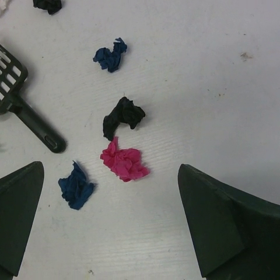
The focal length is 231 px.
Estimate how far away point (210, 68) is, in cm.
26.5
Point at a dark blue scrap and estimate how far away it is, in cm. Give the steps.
Pixel: (76, 185)
Edges: (65, 199), (85, 174)
Apparent size = sqrt((85 - 65)**2 + (199 - 174)**2) = 32 px
Real size ~ 4.0 cm
Depth = focal length * real size / apparent size = 231 * 4.0 / 32 = 28.9 cm
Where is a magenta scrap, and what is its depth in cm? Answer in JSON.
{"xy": [124, 162], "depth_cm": 25.9}
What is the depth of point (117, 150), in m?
0.286
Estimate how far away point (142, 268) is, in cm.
26.4
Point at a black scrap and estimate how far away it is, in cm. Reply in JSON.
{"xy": [124, 117], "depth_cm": 26.3}
